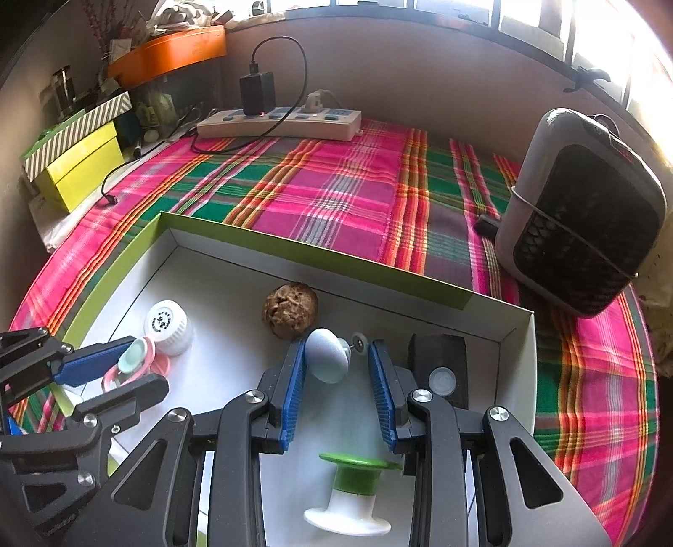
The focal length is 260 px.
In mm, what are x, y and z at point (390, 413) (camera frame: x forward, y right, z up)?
(72, 18, -41)

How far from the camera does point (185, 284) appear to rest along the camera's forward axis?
0.508 ft

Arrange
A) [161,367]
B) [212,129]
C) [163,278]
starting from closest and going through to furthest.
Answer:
1. [161,367]
2. [163,278]
3. [212,129]

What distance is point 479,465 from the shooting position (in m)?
0.057

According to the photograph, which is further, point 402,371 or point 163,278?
point 163,278

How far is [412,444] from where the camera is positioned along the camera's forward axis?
6.5 centimetres

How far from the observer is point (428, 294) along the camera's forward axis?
0.406ft

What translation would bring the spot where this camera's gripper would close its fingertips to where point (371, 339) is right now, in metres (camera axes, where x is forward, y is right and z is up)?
(0.005, 0.019, 0.006)

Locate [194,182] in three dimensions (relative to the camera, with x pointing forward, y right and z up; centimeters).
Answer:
(24.0, -15.4, 10.9)

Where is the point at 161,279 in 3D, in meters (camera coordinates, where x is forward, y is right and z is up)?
(0.157, -0.125, 0.002)

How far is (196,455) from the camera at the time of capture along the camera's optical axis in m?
0.060

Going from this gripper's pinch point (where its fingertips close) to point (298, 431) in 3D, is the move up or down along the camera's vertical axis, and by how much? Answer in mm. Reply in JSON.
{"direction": "down", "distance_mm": 32}

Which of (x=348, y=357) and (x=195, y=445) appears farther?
(x=348, y=357)

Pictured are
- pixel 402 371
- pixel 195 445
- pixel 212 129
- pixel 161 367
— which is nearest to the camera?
pixel 195 445

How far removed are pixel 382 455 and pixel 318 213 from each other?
0.558 ft

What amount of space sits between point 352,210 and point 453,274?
9.3 centimetres

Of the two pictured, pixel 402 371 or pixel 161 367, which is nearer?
pixel 402 371

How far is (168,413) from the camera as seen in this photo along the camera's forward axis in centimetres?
6.4

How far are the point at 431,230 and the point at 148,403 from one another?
220mm

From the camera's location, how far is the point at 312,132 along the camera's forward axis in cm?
29.7

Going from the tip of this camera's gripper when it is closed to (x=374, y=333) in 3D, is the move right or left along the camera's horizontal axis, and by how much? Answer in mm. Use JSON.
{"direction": "right", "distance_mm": 20}

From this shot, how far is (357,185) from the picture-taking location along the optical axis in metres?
0.228

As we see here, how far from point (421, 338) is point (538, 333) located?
0.103m

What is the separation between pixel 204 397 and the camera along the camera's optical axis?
112mm

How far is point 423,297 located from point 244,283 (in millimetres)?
106

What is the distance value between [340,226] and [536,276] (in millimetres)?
149

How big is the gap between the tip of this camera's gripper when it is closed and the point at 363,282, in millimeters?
39
